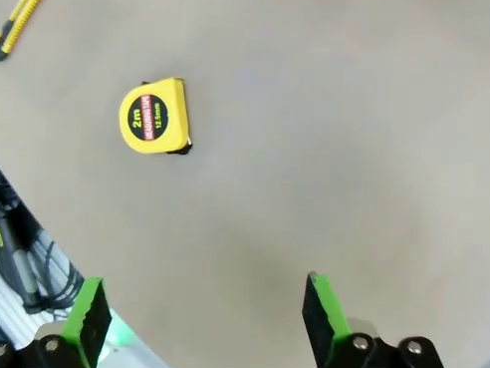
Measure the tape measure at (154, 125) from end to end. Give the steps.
Physical size: about 5.7 cm
Edges: (149, 83), (157, 151)
Size in the image = sqrt((157 - 149)^2 + (151 - 83)^2) = 68 px
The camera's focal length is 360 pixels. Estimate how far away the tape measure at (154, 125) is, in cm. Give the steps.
Depth = focal length * physical size / size in the image = 360 * 5.7 / 68 = 30.2 cm
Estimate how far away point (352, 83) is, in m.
0.263
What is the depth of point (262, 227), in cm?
29.9
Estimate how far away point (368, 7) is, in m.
0.250
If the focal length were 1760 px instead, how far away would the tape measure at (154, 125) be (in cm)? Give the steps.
Depth = focal length * physical size / size in the image = 1760 * 5.7 / 68 = 147.5 cm
